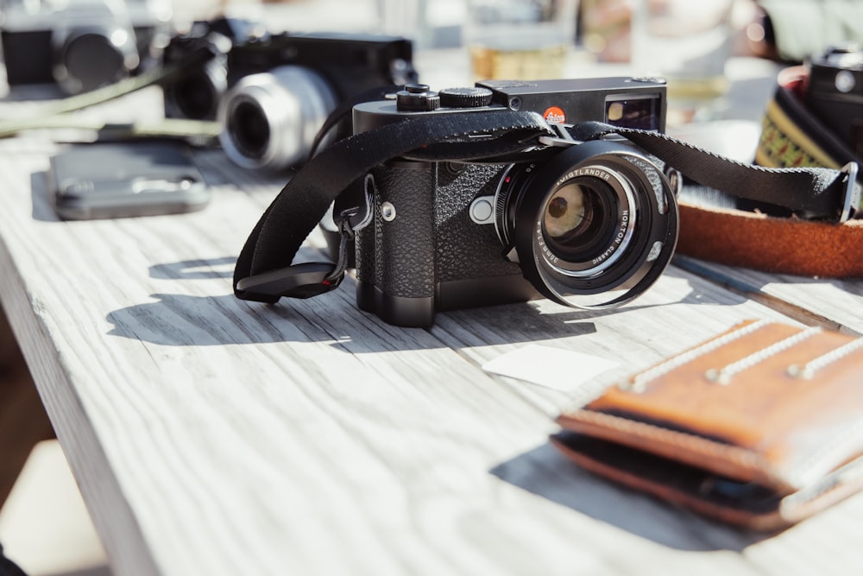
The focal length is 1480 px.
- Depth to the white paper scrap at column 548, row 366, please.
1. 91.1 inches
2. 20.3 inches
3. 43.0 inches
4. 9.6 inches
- 2. 20.3 inches
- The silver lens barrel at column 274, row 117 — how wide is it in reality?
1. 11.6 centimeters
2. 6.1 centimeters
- 2. 6.1 centimeters
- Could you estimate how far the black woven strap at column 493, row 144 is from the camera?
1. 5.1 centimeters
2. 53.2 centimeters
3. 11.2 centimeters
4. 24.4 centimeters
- 2. 53.2 centimeters
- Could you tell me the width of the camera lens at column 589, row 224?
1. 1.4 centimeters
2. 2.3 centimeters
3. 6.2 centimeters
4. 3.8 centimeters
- 3. 6.2 centimeters
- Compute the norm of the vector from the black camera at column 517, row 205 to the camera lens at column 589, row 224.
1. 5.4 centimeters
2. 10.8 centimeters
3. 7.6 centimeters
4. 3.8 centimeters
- 4. 3.8 centimeters
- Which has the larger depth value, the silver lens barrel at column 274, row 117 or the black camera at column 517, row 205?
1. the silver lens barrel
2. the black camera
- 1. the silver lens barrel
